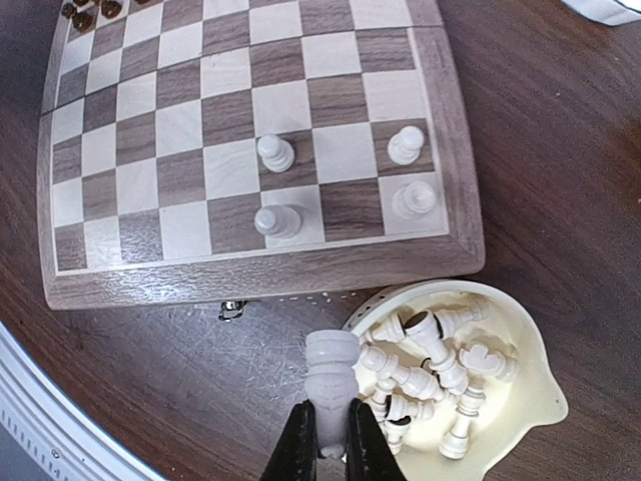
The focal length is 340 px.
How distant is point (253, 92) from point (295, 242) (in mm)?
86

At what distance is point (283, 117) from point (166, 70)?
0.278ft

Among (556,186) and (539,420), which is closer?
(539,420)

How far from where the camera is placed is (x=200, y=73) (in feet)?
0.574

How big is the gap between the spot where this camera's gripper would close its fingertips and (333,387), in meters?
0.012

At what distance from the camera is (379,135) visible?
170 mm

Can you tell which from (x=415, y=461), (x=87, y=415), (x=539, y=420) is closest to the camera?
(x=539, y=420)

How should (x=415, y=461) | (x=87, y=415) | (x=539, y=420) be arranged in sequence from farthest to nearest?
(x=87, y=415)
(x=415, y=461)
(x=539, y=420)

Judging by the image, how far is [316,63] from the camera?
171 millimetres

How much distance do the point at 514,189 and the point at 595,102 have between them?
111 millimetres

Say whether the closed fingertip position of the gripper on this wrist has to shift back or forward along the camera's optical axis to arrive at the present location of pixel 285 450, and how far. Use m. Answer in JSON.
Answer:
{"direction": "back", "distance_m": 0.025}

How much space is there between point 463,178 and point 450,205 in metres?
0.016

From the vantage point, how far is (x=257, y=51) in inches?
6.81

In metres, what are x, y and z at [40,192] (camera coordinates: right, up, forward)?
(-0.203, 0.032, 0.182)

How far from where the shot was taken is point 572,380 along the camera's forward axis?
0.188 metres

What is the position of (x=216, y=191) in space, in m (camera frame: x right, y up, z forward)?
(-0.058, 0.024, 0.175)

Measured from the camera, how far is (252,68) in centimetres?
17.3

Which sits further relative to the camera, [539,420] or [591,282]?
[591,282]

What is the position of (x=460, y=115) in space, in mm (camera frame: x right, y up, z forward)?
(73, 66, 167)

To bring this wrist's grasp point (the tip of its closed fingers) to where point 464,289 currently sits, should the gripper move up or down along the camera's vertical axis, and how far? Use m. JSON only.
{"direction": "up", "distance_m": 0.029}

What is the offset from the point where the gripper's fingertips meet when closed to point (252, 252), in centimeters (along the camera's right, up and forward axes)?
(-3.9, 4.7, 8.2)

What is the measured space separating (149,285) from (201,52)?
0.141 metres

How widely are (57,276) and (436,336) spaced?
244 millimetres

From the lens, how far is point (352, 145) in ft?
0.561

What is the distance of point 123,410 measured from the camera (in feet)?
0.674

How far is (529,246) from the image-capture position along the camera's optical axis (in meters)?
0.190

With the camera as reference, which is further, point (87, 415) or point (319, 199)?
point (87, 415)
